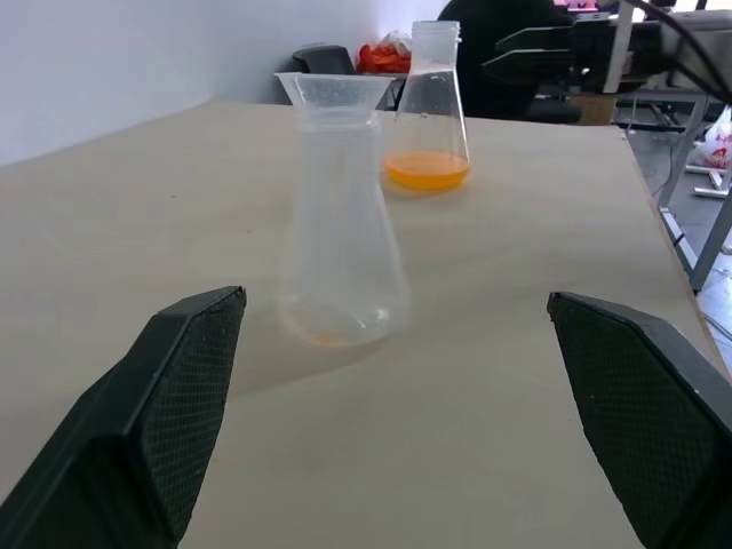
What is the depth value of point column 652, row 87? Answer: about 33.0 centimetres
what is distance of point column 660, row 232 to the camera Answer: about 42.4 centimetres
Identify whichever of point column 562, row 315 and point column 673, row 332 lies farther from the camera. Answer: point column 562, row 315
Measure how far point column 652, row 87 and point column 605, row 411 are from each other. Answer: about 34.5 centimetres
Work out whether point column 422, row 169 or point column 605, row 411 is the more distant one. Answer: point column 422, row 169
